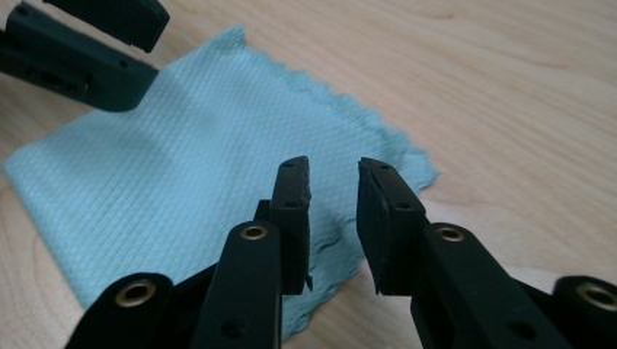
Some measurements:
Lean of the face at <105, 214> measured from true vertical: 86°
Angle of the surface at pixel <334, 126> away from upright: 90°
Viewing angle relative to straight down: 28°
